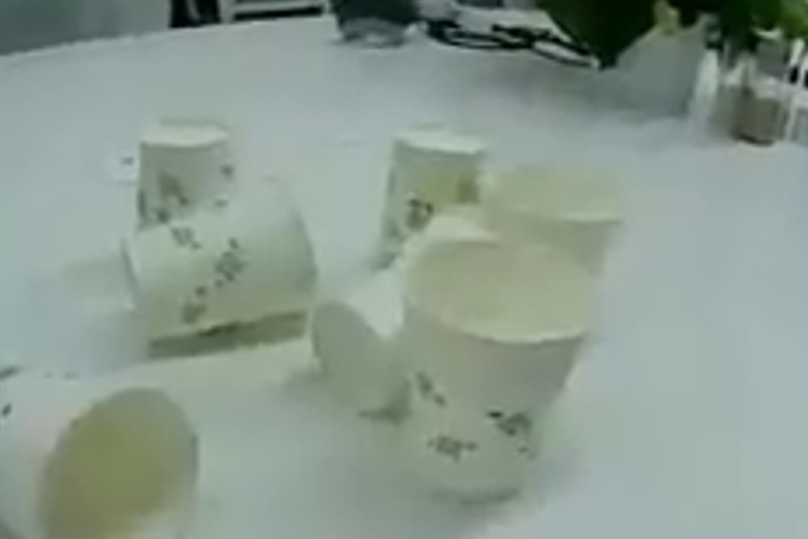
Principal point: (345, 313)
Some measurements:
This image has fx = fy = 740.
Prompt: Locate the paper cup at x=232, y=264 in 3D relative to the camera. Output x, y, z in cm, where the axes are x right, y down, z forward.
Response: (-5.0, -1.8, 34.6)

